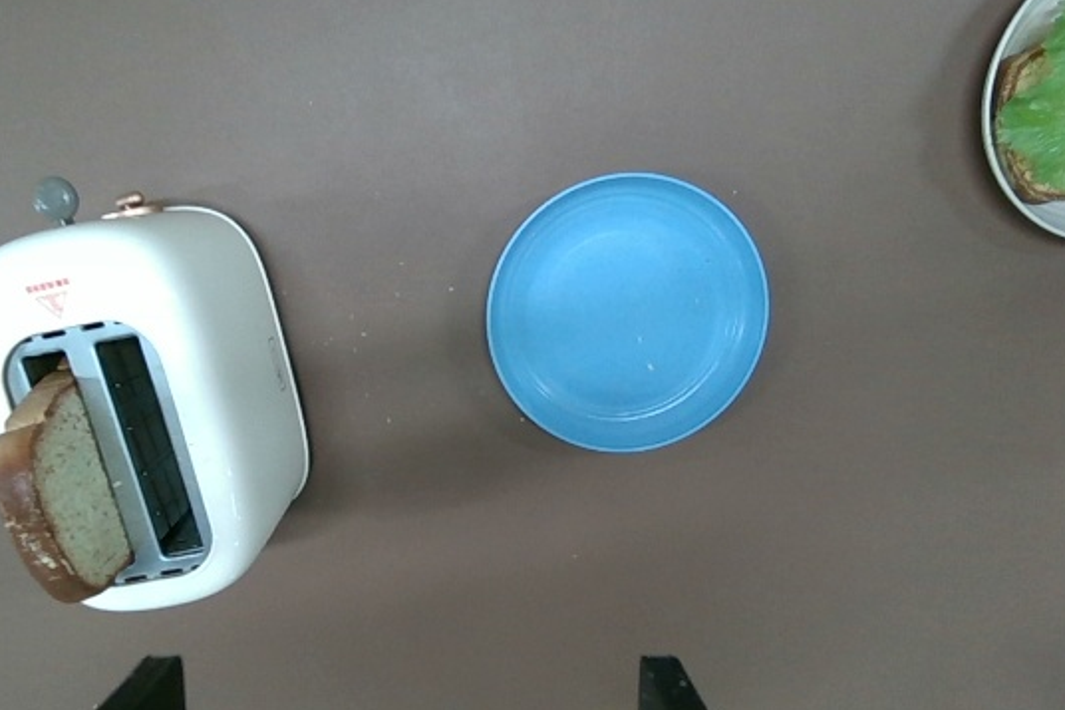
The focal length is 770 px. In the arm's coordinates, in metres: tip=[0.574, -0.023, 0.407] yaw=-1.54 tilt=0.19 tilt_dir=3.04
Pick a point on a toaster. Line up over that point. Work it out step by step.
Toaster: at (219, 351)
Spot straight below the gripper: (461, 308)
Error right in the picture ~ -0.133 m
Error up in the picture ~ 0.005 m (measured in the arm's xy plane; from this camera angle, the point appears below the landing spot)
Picture right, in the arm's axes = (cos(yaw), sin(yaw)) = (cos(-1.54), sin(-1.54)) = (0.031, -1.000)
Picture up, in the arm's axes = (-sin(yaw), cos(yaw)) = (1.000, 0.031)
Move = error right * picture right + error up * picture up = -0.133 * (0.031, -1.000) + 0.005 * (1.000, 0.031) = (0.001, 0.133) m
New position = tip + move = (0.574, -0.023) + (0.001, 0.133) = (0.575, 0.110) m
Length of the move = sqrt(0.001**2 + 0.133**2) = 0.133 m
Lined up already (within 0.02 m)? 0.133 >= 0.02, so no
